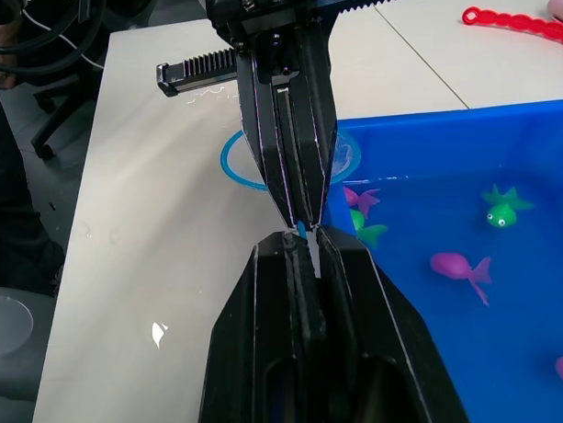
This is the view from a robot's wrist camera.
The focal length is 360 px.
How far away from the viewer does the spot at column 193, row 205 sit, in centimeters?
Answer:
32.2 centimeters
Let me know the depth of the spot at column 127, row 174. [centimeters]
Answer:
35.1 centimeters
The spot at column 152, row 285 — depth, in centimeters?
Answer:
27.3 centimeters
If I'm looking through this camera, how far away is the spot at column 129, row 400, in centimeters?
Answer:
22.4 centimeters
